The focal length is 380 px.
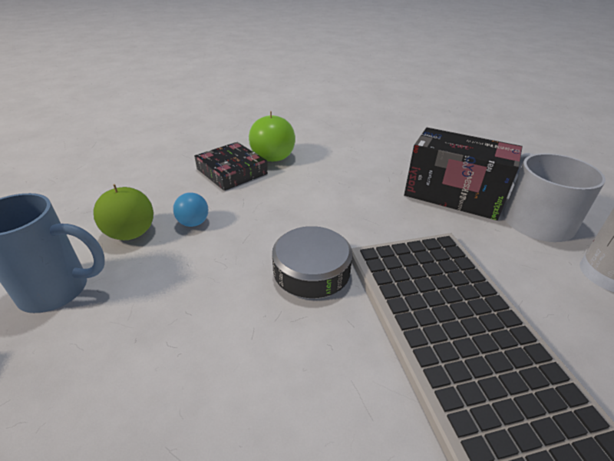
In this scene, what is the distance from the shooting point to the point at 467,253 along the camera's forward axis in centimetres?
42.8

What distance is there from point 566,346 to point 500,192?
0.20 metres

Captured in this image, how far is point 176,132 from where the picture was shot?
70.8 centimetres

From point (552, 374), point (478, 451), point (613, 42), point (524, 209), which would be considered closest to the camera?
point (478, 451)

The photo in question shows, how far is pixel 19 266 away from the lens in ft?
1.11

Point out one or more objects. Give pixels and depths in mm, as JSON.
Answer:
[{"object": "mug", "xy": [551, 201], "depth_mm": 438}, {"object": "can", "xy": [311, 262], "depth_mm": 383}, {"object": "ball", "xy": [190, 209], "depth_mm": 456}, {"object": "keyboard", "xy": [478, 359], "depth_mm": 318}]

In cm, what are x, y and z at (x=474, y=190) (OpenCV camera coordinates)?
(21.6, -5.2, 49.0)

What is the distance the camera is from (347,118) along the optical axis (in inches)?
30.20

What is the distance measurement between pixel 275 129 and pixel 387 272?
0.29 m

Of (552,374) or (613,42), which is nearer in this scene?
(552,374)

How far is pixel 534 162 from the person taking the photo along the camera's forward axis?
0.49m

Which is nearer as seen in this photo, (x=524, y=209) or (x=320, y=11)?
(x=524, y=209)

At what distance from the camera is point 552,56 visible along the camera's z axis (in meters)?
1.17

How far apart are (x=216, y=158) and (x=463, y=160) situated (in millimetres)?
349

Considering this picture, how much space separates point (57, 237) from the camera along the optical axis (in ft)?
1.17

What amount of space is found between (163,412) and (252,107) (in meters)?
0.66

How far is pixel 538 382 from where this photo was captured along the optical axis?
30.2cm

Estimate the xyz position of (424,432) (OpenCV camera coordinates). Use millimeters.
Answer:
(89, 153, 288)
